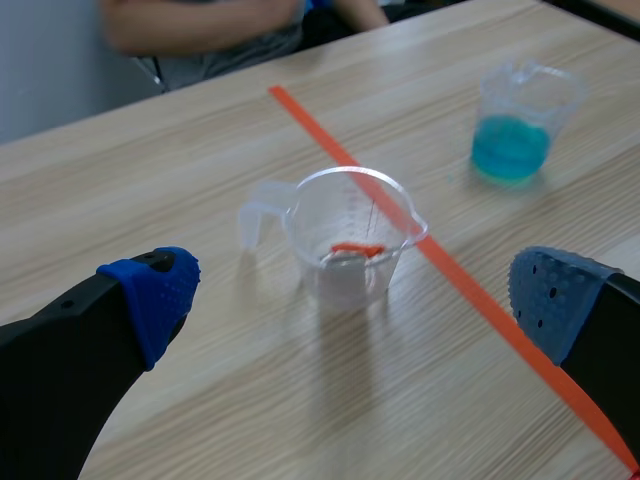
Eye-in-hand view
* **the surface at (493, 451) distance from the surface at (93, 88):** 39.1 inches.
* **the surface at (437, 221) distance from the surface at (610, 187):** 7.7 inches.
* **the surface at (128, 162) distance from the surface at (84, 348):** 16.5 inches.
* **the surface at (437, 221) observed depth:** 15.1 inches.
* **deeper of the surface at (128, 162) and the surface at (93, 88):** The surface at (93, 88).
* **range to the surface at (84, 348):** 2.9 inches.
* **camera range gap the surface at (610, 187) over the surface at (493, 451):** 5.8 inches.
